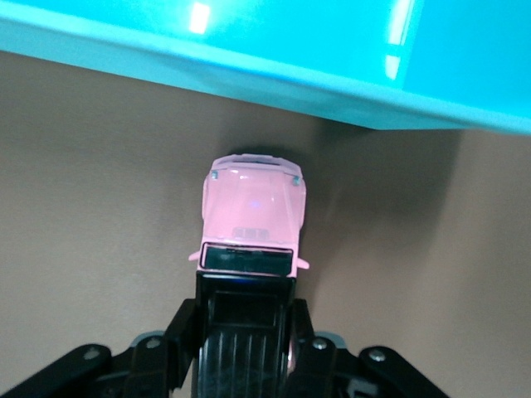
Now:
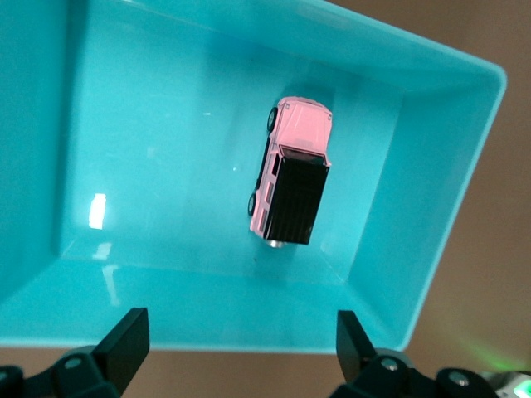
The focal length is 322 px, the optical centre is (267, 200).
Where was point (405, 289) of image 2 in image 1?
out of view
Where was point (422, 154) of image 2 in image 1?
out of view
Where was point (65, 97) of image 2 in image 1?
out of view
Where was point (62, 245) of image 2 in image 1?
out of view
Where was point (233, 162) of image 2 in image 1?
out of view
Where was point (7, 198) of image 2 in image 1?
out of view
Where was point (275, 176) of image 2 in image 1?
out of view
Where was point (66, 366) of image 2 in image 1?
on the gripper
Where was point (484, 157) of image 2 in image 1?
out of view
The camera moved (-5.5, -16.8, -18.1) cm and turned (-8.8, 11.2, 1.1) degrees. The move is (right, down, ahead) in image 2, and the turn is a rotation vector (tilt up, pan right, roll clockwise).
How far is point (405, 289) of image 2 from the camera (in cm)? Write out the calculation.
In image 1: out of view, so can't triangulate
Estimated depth ≈ 28.4 cm
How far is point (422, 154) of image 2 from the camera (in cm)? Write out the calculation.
In image 1: out of view, so can't triangulate
Estimated depth ≈ 29.0 cm
